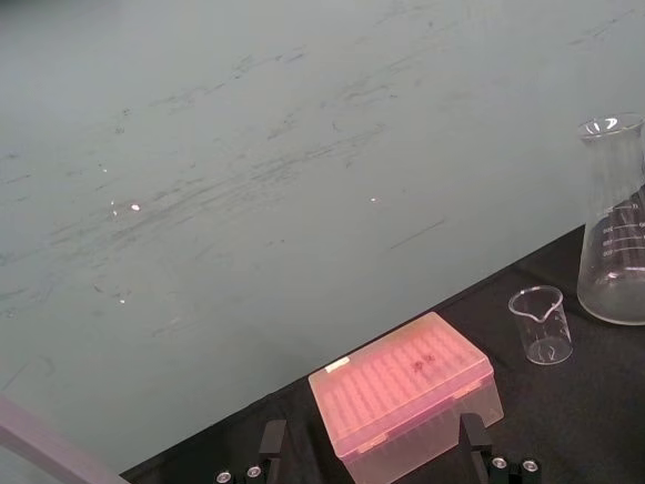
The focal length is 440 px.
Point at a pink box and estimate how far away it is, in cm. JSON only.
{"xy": [400, 395], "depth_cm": 29.5}
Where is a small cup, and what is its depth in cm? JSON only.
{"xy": [541, 325], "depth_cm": 31.4}
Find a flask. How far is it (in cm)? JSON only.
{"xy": [633, 239], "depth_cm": 30.6}
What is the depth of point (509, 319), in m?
0.402
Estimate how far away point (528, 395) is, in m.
0.312
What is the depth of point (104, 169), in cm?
53.2
